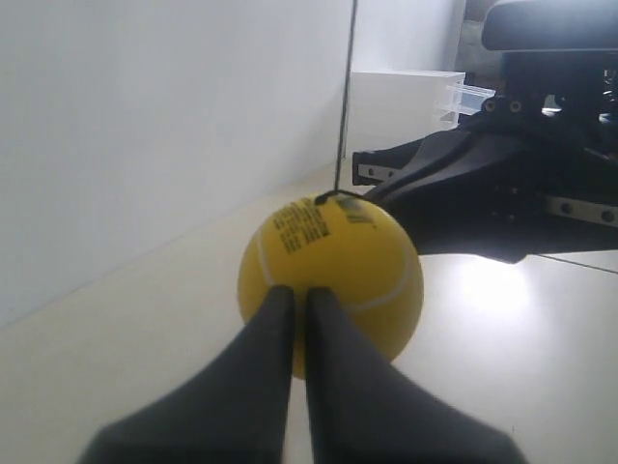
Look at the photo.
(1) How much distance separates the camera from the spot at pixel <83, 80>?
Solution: It's 517 mm away.
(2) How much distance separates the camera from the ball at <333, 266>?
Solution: It's 123 mm away.
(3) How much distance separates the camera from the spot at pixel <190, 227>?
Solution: It's 756 mm away.
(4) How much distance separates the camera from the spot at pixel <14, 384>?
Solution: It's 432 mm away.
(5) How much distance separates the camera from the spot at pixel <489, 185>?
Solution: It's 194 mm away.
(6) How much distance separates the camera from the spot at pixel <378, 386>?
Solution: It's 72 mm away.
